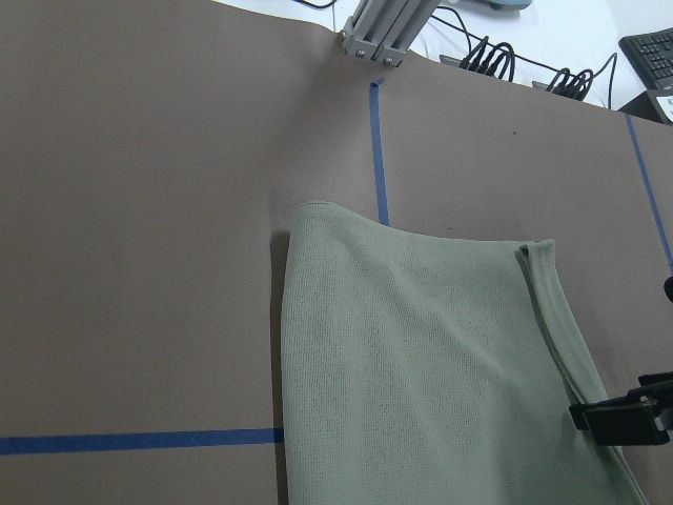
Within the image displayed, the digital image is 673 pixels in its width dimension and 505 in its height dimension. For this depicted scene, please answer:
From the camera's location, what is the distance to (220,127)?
430 mm

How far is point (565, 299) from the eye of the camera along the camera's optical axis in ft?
1.666

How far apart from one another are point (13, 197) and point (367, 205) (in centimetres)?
28.3

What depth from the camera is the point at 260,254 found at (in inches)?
15.87

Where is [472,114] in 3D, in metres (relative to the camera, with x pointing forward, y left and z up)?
(0.562, -0.156, 0.162)

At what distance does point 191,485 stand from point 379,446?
0.457 ft

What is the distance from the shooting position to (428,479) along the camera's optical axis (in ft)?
1.261

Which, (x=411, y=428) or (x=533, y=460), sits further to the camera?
(x=533, y=460)

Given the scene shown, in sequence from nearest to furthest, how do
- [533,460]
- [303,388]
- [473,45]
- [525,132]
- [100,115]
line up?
[303,388], [100,115], [533,460], [525,132], [473,45]

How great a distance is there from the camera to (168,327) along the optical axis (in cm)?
35.4

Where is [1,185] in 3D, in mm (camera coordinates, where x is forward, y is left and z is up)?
(345, 238, 49)

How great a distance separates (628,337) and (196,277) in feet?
1.501

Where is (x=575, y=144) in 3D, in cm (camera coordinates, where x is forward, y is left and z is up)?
(61.5, -30.0, 13.9)

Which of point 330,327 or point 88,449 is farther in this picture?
point 330,327

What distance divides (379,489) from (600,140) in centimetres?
52.9

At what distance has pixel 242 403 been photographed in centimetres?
35.5

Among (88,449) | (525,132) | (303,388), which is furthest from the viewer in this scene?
(525,132)

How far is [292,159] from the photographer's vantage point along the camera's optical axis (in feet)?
1.468

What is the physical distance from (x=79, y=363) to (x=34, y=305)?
0.050 metres

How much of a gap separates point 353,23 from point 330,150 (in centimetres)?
14.6

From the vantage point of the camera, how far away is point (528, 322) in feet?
1.576

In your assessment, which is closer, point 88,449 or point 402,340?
point 88,449

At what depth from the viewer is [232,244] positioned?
1.299 feet
